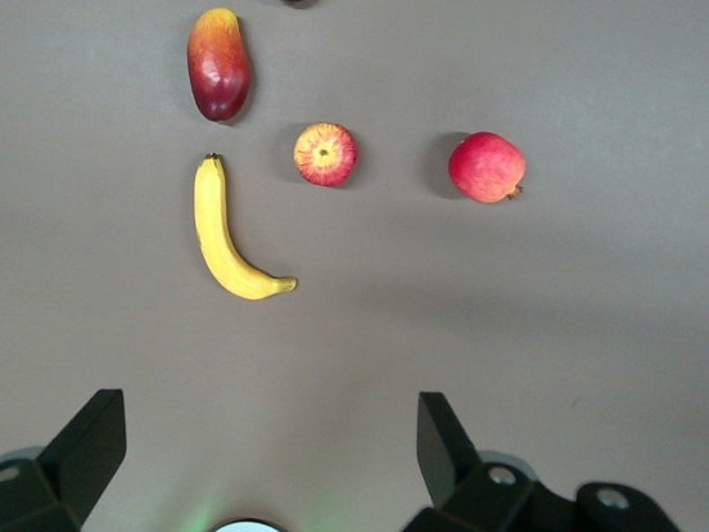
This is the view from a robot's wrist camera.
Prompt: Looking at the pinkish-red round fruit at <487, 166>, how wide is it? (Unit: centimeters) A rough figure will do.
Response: about 8 cm

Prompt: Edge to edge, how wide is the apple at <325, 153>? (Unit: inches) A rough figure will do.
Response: about 3 in

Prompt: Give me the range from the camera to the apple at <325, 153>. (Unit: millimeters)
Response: about 538 mm

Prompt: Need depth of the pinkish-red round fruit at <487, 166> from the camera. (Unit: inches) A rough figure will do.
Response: about 21 in

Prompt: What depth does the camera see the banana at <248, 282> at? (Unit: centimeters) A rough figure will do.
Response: about 61 cm

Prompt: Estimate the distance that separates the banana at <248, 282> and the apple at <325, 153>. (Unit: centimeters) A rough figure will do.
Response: about 18 cm

